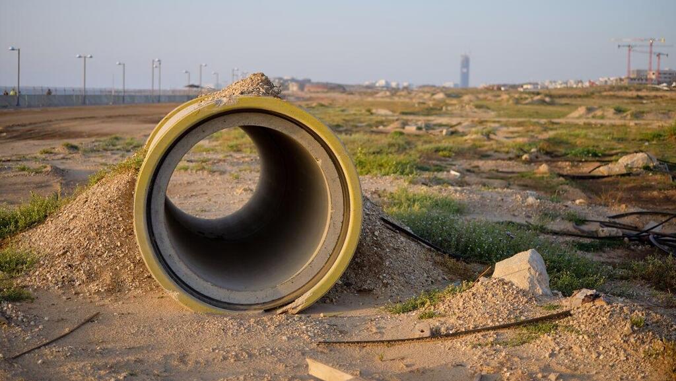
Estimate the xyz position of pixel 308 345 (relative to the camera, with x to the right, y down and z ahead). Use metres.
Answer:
(-0.26, 1.36, 6.05)

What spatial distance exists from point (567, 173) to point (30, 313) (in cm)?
1544

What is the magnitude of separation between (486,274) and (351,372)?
3172 millimetres

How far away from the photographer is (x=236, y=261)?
8.73 m

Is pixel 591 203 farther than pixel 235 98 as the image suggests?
Yes

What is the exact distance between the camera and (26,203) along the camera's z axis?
1106 centimetres

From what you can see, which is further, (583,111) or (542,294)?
(583,111)

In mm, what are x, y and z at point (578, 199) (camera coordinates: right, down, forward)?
(5162, 198, 14812)

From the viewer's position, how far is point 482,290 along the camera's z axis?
6.85 meters

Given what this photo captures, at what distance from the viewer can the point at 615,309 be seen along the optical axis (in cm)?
613

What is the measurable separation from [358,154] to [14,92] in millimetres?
40794

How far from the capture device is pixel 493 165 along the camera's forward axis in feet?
69.3

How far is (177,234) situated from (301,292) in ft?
8.27

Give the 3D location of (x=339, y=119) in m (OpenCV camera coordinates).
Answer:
(0.10, -4.51, 43.72)

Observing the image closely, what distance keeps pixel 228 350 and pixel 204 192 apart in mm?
8431

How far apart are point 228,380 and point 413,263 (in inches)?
142

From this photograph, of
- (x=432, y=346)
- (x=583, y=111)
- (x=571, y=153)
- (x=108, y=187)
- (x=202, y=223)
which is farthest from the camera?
(x=583, y=111)

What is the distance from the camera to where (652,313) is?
20.2ft

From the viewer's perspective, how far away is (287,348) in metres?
5.94

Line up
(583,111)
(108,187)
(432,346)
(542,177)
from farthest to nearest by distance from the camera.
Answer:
(583,111)
(542,177)
(108,187)
(432,346)

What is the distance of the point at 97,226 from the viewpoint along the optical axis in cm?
777

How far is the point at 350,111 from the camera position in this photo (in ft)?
192

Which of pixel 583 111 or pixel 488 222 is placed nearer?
pixel 488 222
